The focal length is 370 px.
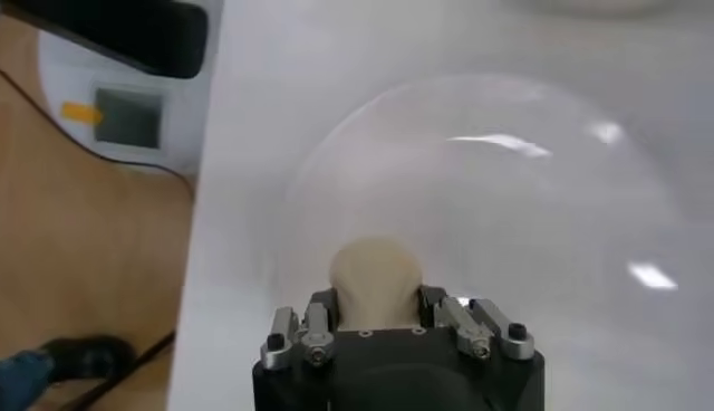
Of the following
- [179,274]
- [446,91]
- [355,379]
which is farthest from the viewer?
[179,274]

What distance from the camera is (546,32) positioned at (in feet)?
1.02

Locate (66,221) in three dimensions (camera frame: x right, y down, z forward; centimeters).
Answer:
(-83.9, 2.7, 103.9)

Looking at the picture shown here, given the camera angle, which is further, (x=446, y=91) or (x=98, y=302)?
(x=98, y=302)

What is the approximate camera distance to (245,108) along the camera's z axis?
0.31m

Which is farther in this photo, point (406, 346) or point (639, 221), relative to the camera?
point (639, 221)

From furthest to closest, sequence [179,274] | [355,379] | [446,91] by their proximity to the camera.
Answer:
[179,274]
[446,91]
[355,379]

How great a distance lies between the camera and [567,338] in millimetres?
299

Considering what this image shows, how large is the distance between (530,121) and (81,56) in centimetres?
95.5

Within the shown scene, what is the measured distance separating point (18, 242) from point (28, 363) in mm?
341

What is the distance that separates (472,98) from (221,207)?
0.22 m

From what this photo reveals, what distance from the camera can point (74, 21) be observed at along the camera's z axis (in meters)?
0.62

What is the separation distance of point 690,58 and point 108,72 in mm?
992

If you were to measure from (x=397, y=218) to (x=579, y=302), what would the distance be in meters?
0.16

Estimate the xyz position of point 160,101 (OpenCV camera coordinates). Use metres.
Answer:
(-0.442, -0.245, 0.807)

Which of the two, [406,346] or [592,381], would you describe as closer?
[406,346]

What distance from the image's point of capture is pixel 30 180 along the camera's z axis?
3.428 feet

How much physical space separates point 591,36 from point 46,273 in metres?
1.35

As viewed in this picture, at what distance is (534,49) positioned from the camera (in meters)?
0.31

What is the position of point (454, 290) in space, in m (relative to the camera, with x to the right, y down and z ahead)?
(0.078, 0.065, 0.303)

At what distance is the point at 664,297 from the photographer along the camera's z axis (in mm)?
295

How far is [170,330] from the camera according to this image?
102.8cm

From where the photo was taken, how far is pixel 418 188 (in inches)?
11.83
